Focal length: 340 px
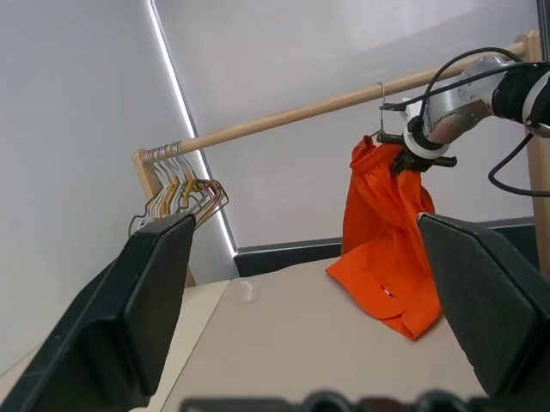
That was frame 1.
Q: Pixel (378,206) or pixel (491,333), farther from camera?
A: Pixel (378,206)
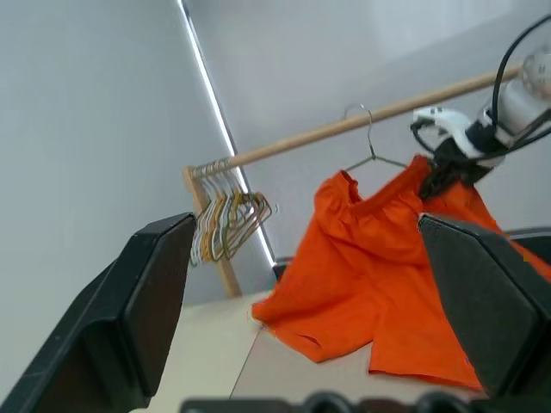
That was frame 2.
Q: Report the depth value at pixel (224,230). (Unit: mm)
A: 720 millimetres
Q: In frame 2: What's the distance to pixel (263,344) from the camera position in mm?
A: 577 millimetres
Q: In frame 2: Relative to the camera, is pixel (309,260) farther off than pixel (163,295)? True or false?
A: True
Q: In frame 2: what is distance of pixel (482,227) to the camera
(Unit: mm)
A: 84 millimetres
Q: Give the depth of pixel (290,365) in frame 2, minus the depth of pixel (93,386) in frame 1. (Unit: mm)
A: 434 millimetres
